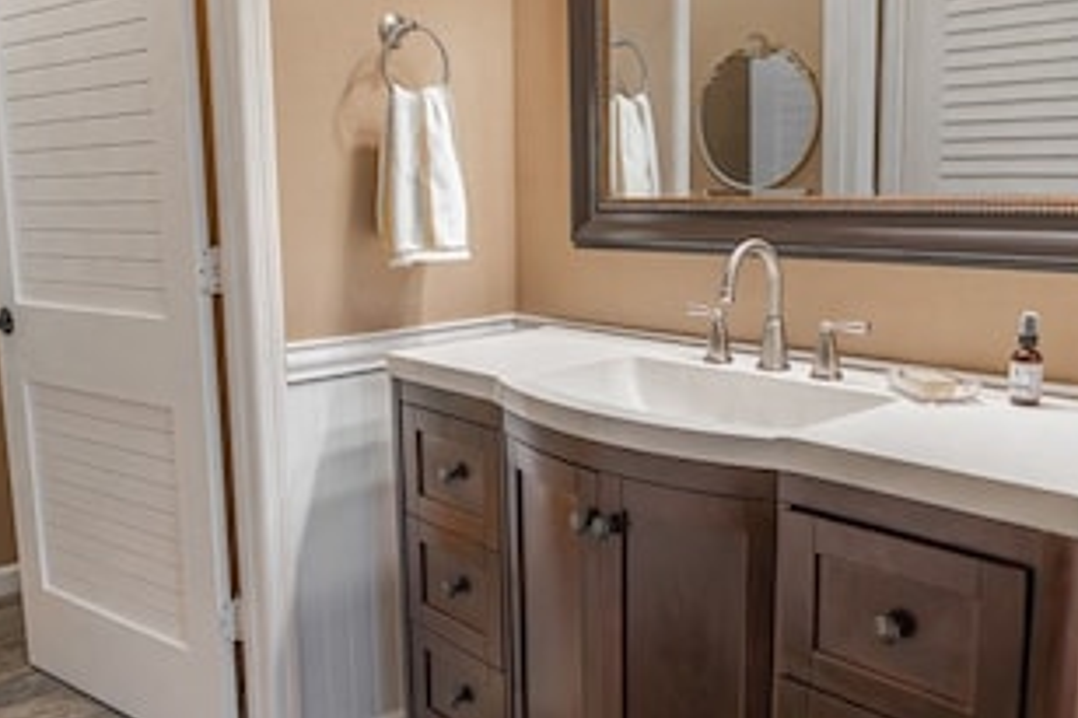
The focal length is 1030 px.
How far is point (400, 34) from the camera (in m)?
2.172
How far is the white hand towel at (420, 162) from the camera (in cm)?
212.3
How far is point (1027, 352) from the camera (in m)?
1.515
